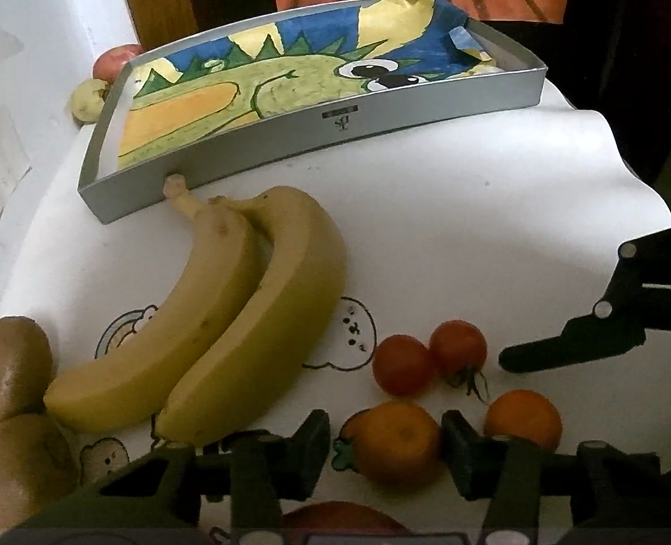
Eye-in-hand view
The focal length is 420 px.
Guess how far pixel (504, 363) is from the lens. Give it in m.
Roughly 0.161 m
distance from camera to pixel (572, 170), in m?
Roughly 0.252 m
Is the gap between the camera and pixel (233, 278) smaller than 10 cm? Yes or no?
No
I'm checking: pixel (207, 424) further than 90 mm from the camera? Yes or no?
Yes
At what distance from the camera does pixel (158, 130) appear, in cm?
Roughly 33.4 cm
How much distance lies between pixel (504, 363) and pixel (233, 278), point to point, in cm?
Roughly 12.4 cm
